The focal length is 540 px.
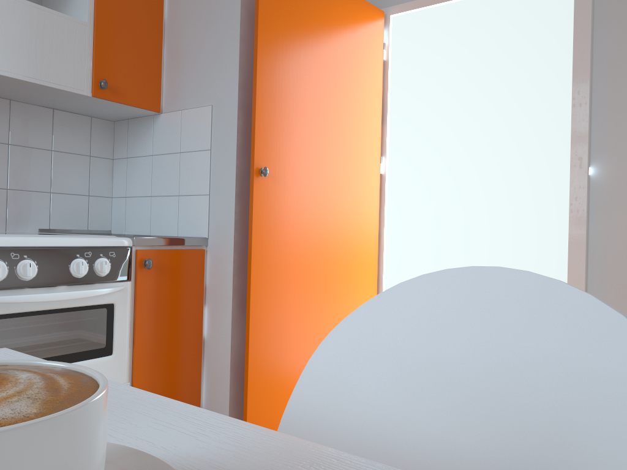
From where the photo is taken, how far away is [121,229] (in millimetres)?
2591

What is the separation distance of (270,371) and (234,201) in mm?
696

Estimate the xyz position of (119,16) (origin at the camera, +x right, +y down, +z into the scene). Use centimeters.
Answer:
(-74, -88, 224)

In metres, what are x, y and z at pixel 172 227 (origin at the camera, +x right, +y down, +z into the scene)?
(-0.55, 0.00, 2.37)

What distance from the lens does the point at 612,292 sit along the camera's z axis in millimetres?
2170

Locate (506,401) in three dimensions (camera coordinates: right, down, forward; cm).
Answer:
(15, 12, 39)

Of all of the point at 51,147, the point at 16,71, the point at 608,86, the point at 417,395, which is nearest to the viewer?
the point at 417,395

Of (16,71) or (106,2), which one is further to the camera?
(106,2)

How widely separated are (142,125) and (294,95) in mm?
752

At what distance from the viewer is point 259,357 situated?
6.96ft

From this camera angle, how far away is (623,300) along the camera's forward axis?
2148mm

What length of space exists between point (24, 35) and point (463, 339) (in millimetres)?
2028

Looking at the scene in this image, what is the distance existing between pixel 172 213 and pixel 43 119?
27.4 inches

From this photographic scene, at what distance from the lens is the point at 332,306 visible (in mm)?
2465

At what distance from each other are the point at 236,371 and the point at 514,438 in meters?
1.90

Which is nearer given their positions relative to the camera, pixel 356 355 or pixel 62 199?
pixel 356 355

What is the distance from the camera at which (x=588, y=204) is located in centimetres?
223

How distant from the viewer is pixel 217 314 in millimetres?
2203

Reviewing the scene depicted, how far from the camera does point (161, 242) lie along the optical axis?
2052mm

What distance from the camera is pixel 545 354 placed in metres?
0.38

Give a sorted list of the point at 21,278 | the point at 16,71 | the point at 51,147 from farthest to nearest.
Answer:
1. the point at 51,147
2. the point at 16,71
3. the point at 21,278

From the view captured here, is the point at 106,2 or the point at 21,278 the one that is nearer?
the point at 21,278

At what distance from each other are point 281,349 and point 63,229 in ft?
3.69
